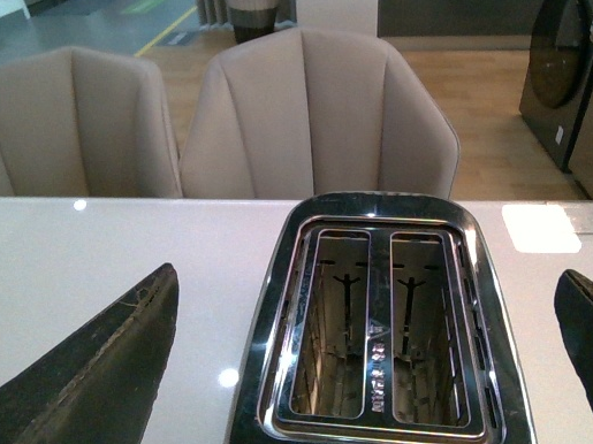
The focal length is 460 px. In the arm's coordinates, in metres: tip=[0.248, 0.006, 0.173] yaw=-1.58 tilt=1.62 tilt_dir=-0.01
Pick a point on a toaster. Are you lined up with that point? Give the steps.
Toaster: pixel (380, 359)
Spot straight below the gripper: below the picture
Gap right in the picture ≈ 0.016 m
Gap up in the picture ≈ 0.100 m
Picture right, in the arm's axes = (cos(yaw), sin(yaw)) = (cos(-1.58), sin(-1.58)) = (-0.009, -1.000)
Picture up, in the arm's axes = (-sin(yaw), cos(yaw)) = (1.000, -0.009)
Move = gap right × picture right + gap up × picture up = 0.016 × (-0.009, -1.000) + 0.100 × (1.000, -0.009) = (0.100, -0.017) m
Target = tip + move = (0.248, 0.006) + (0.100, -0.017) = (0.348, -0.011) m
Length of the move = √(0.100² + (-0.017)²) = 0.101 m
Lined up (within 0.02 m)? 0.101 ≥ 0.02, so no
